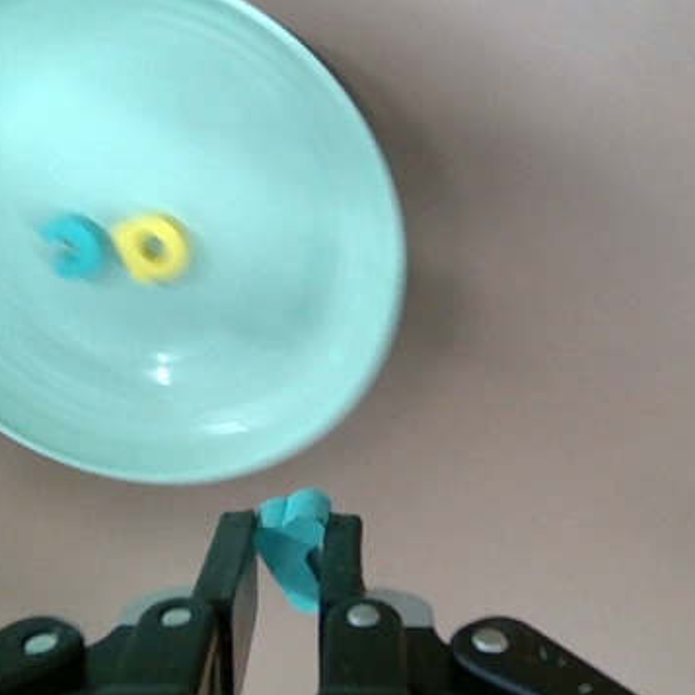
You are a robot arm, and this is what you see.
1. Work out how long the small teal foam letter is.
20mm
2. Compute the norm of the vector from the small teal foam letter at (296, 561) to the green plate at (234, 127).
161mm
